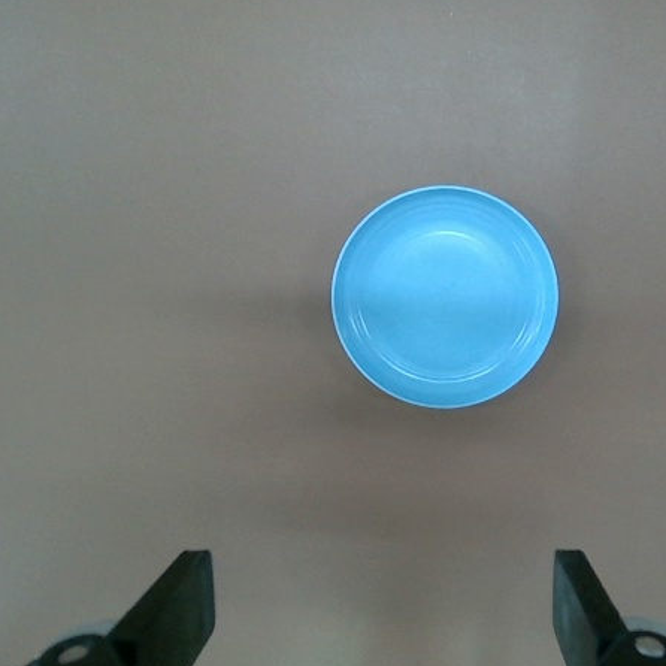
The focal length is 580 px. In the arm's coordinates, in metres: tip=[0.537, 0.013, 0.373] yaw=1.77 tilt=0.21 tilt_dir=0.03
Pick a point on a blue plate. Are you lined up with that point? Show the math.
Blue plate: pixel (444, 299)
Where the gripper would land: (423, 293)
Gap right in the image ≈ 0.018 m
Gap up in the image ≈ -0.006 m
Image right, in the arm's axes = (cos(yaw), sin(yaw)) = (cos(1.77), sin(1.77)) = (-0.198, 0.980)
Image up, in the arm's axes = (-sin(yaw), cos(yaw)) = (-0.980, -0.198)
Move = gap right × image right + gap up × image up = 0.018 × (-0.198, 0.980) + (-0.006) × (-0.980, -0.198) = (0.002, 0.019) m
New position = tip + move = (0.537, 0.013) + (0.002, 0.019) = (0.539, 0.032) m
Length of the move = √(0.002² + 0.019²) = 0.019 m
Lined up (within 0.02 m)? 0.019 < 0.02, so yes
